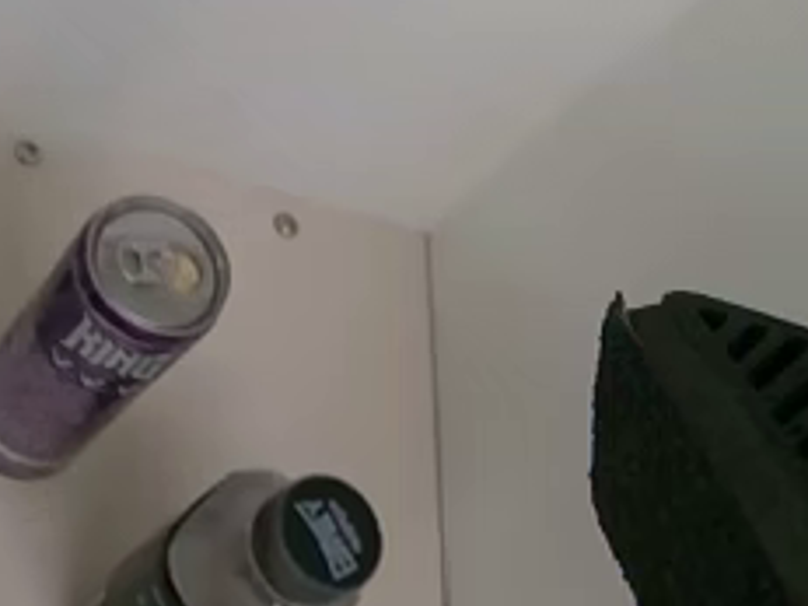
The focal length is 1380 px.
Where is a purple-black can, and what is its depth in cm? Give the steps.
Position in the image: (134, 288)
Edge pixels: (42, 289), (141, 388)
Apparent size = sqrt((141 - 42)^2 + (388 - 289)^2) = 140 px
Physical size ≈ 5.0 cm
Distance = focal length * physical size / apparent size = 1380 * 5.0 / 140 = 49.3 cm
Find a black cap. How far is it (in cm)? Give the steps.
Position in the image: (320, 530)
Edge pixels: (320, 478), (320, 604)
Apparent size = 604 - 478 = 126 px
Physical size ≈ 4.0 cm
Distance = focal length * physical size / apparent size = 1380 * 4.0 / 126 = 43.8 cm
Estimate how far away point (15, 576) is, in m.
0.563
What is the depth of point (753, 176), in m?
0.538
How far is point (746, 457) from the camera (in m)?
0.090
